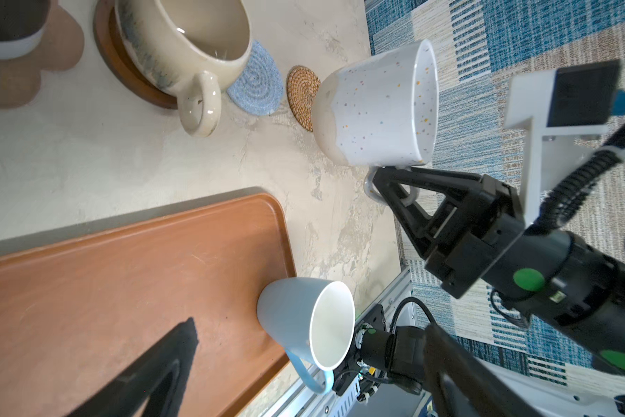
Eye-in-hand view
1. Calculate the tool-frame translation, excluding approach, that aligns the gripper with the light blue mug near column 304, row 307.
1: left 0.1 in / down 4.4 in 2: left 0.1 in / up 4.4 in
1
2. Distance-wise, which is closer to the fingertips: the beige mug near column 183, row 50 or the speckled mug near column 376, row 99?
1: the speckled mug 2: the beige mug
1
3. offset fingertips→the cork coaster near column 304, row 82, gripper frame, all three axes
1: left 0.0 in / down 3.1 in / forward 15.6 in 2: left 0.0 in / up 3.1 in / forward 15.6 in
2
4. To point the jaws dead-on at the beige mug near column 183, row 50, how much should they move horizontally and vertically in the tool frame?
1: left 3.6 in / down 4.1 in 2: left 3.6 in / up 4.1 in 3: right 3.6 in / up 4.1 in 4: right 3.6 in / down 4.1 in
2
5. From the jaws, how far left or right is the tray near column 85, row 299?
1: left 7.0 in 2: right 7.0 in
1
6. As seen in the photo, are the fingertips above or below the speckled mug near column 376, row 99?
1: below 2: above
1
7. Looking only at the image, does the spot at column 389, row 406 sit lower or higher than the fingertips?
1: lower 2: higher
1
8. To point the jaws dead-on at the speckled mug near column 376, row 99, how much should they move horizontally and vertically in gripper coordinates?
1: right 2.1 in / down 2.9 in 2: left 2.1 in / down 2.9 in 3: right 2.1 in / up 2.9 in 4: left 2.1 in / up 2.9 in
3
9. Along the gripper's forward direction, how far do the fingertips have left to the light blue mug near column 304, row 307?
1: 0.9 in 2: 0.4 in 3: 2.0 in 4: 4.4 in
4
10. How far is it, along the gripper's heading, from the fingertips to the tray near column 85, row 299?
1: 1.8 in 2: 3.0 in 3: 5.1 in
2
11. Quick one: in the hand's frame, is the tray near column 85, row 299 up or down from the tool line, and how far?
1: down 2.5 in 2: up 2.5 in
1
